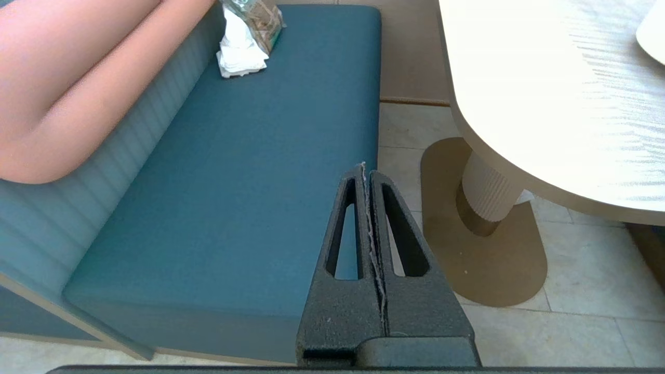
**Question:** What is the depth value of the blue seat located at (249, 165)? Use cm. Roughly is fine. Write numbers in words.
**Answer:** seventy-six centimetres

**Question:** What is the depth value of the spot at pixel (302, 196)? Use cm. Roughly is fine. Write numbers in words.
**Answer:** seventy centimetres

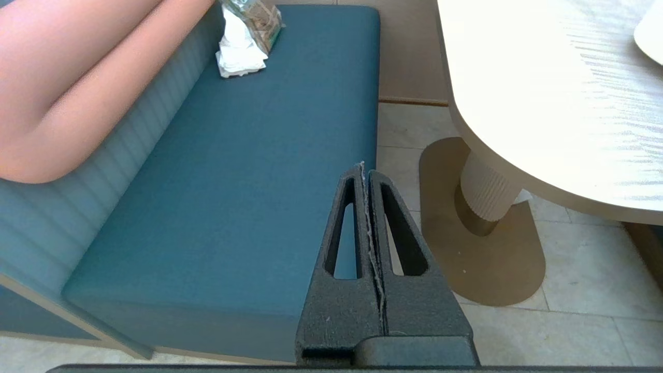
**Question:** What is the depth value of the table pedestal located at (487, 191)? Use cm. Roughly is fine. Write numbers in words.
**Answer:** ninety-five centimetres

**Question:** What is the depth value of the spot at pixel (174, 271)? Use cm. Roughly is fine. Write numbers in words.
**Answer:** sixty centimetres

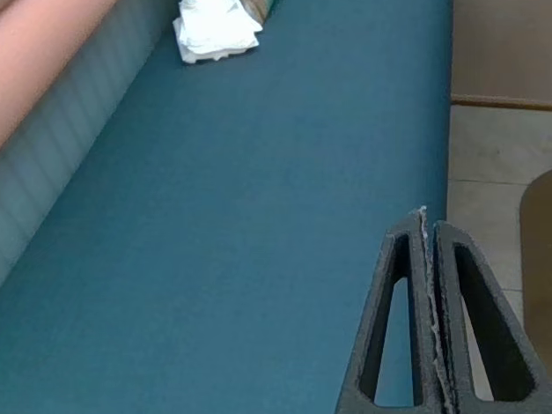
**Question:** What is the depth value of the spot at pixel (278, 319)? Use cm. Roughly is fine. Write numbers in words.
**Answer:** sixty-five centimetres

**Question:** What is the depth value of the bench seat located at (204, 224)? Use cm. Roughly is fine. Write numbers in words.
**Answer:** seventy-seven centimetres

